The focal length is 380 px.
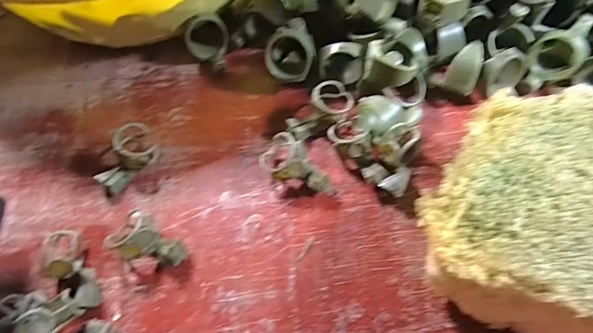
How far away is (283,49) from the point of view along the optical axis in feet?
0.75

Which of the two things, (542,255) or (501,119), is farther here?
(501,119)

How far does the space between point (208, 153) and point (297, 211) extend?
60 millimetres

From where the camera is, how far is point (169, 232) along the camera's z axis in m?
0.19

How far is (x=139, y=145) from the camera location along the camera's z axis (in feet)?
0.70

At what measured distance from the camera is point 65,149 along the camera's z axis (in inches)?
8.46

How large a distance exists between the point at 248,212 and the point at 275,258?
0.089 ft

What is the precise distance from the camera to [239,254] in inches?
7.20

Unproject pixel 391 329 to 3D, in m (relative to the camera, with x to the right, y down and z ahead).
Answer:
(0.041, 0.071, 0.164)

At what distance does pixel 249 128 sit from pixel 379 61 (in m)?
0.08

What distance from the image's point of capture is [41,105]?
22.7 cm

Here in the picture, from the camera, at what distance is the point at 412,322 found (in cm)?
16.5

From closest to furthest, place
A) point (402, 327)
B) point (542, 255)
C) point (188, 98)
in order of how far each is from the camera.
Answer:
point (542, 255) < point (402, 327) < point (188, 98)

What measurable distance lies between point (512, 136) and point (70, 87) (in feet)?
0.80

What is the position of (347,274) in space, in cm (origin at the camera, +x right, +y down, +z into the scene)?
(2.4, 5.0, 17.5)

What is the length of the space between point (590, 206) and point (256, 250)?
5.30 inches

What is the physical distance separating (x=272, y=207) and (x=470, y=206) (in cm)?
9.2

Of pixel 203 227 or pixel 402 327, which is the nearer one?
pixel 402 327

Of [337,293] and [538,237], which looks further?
[337,293]

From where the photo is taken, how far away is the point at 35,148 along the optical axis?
0.21 meters

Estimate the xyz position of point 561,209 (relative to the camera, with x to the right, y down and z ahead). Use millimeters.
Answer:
(94, 15, 134)

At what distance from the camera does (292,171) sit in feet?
0.61

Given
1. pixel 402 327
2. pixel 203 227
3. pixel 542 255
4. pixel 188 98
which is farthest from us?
pixel 188 98
